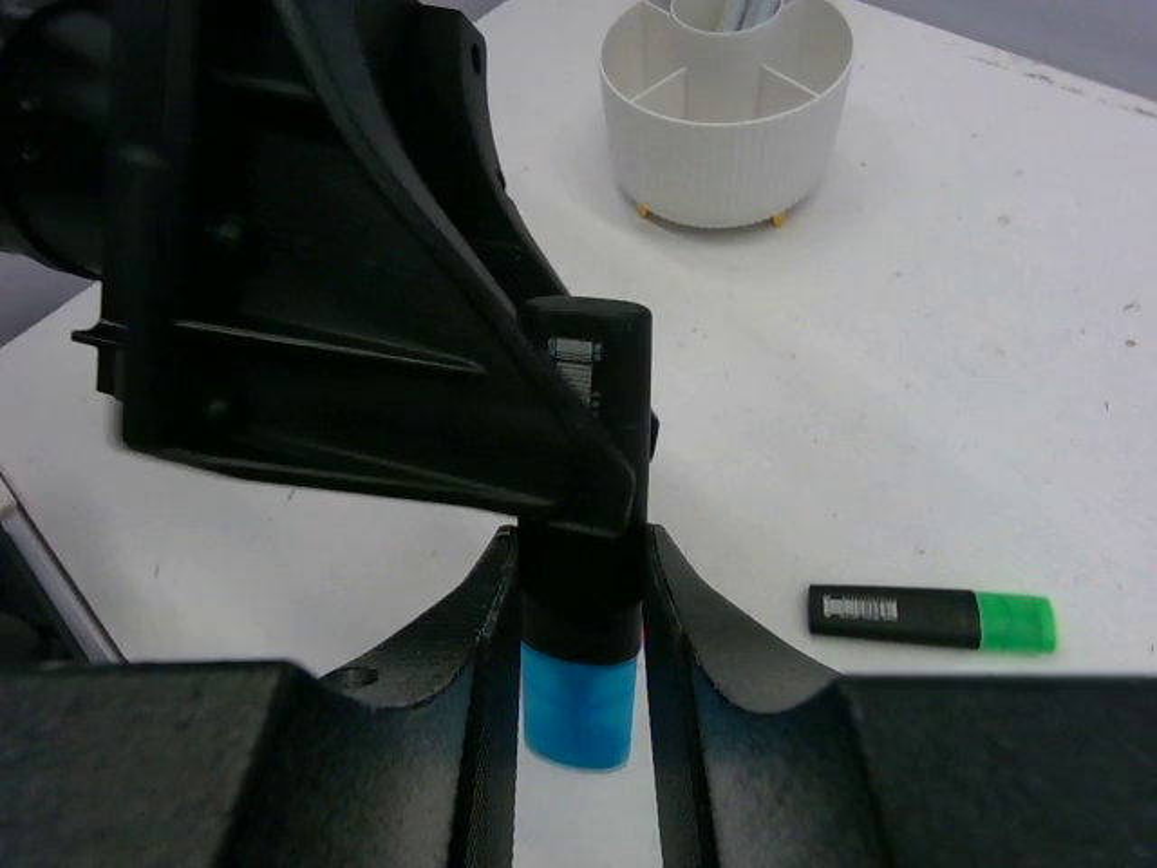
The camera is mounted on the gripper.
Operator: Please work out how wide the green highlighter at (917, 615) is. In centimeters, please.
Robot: 2.4 centimeters
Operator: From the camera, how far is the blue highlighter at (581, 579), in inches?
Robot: Depth: 5.4 inches.
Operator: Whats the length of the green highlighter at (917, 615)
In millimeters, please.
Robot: Around 106 millimeters, longest side.
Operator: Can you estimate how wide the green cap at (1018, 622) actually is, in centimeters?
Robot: About 3.2 centimeters.
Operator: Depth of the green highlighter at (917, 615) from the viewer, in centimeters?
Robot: The green highlighter at (917, 615) sits about 31.8 centimeters away.
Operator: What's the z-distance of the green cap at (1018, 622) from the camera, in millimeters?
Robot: 311 millimeters or so.
